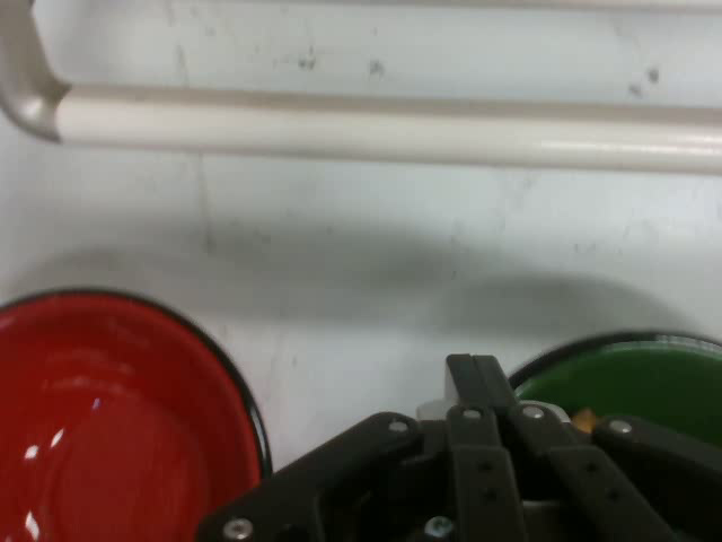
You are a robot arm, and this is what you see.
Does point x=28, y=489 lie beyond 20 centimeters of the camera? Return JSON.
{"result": true}
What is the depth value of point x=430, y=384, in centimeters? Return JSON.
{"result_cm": 33}
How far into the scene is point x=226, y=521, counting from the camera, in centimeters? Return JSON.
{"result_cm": 10}
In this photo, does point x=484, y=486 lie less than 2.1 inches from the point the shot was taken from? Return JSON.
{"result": false}
